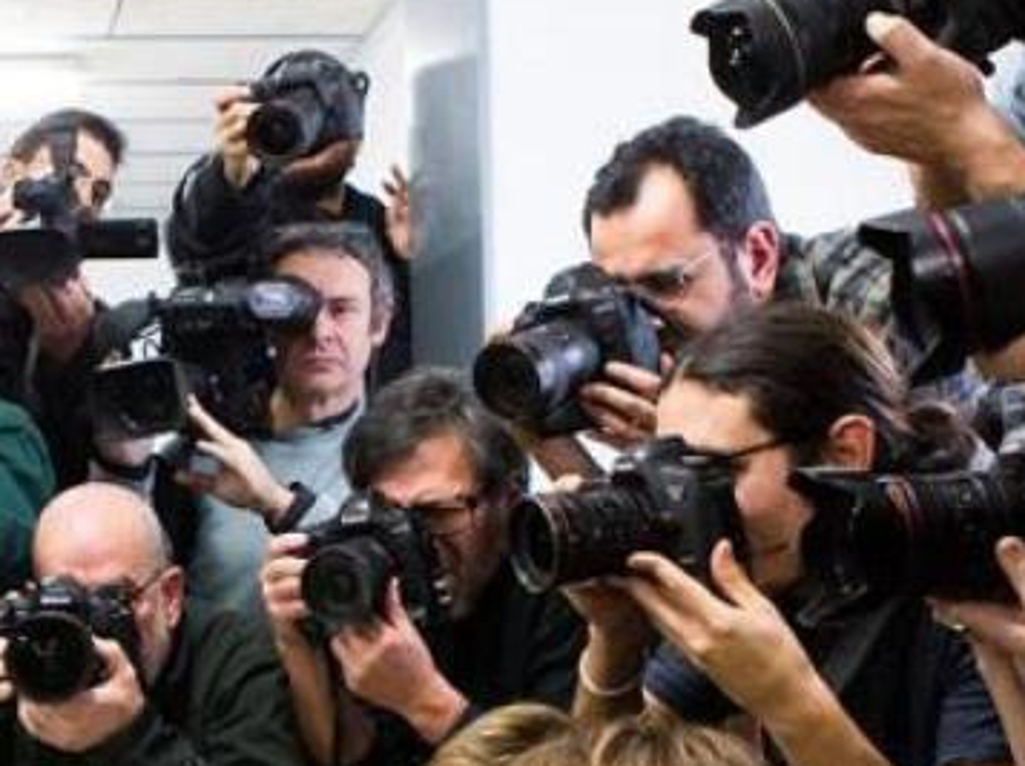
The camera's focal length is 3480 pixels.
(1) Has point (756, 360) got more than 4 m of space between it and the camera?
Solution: Nope.
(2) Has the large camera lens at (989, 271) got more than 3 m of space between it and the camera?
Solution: Nope.
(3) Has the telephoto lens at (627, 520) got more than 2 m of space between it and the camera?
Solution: Yep.
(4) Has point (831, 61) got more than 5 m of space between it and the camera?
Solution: Nope.
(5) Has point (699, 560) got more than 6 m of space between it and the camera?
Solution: Nope.
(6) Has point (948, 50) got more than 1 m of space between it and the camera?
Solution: Yep.
